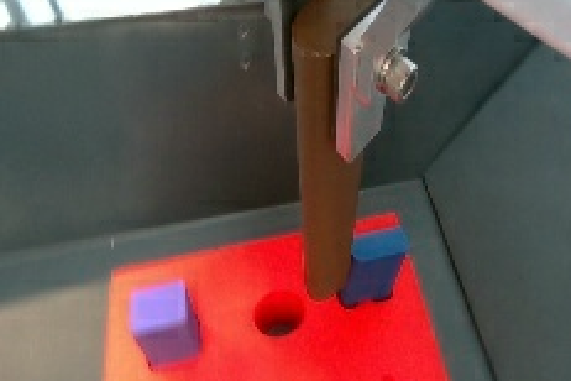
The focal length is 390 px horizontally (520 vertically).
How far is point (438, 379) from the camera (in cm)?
26.8
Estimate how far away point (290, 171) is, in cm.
36.9
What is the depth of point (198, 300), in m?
0.285
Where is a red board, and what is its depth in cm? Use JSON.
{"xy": [339, 367], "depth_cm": 26.9}
